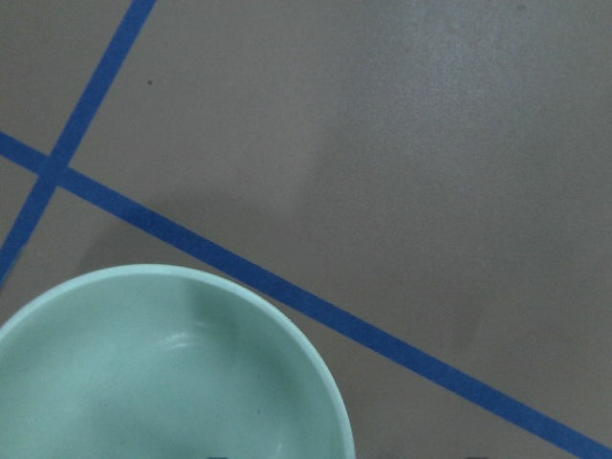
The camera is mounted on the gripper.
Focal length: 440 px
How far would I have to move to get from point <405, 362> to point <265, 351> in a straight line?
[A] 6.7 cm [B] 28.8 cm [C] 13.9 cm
[A]
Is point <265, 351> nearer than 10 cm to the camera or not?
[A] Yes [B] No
[B]
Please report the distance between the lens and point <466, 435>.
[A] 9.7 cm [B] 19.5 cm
[B]
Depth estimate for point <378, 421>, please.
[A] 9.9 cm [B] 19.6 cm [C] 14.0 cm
[B]
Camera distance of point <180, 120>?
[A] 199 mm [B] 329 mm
[A]
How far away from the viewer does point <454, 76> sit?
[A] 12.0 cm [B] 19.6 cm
[B]
